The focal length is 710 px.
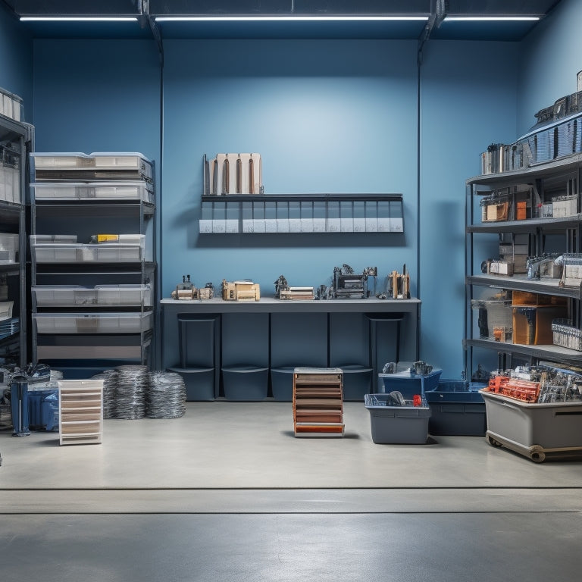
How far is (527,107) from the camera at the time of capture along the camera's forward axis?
24.4ft

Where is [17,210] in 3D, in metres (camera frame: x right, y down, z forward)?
(-2.65, -0.78, 6.82)

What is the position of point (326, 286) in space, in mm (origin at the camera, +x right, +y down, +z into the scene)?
(382, -53, 7648)

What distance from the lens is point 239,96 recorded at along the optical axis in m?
7.70

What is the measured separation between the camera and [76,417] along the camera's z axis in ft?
18.4

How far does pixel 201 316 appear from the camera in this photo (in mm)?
7473

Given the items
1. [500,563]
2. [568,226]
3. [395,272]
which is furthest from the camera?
[395,272]

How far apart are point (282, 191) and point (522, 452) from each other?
3855 millimetres

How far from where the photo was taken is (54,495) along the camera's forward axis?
14.4 ft

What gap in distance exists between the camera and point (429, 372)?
630cm

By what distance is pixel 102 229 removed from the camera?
7.71 metres

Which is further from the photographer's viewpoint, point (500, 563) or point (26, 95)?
point (26, 95)

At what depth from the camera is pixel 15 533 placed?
3.76m

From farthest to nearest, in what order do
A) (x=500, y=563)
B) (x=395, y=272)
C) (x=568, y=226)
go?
1. (x=395, y=272)
2. (x=568, y=226)
3. (x=500, y=563)

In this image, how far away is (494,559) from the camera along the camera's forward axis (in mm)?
3441

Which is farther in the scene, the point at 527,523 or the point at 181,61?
the point at 181,61

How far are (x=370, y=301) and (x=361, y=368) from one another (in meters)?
0.83

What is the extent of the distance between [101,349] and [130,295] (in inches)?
24.3

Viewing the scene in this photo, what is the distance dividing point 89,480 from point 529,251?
454 cm

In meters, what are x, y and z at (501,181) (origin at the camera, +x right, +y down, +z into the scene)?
(2.05, -1.07, 6.87)

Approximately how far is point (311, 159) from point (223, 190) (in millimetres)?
1036

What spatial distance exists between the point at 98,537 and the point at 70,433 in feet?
6.63
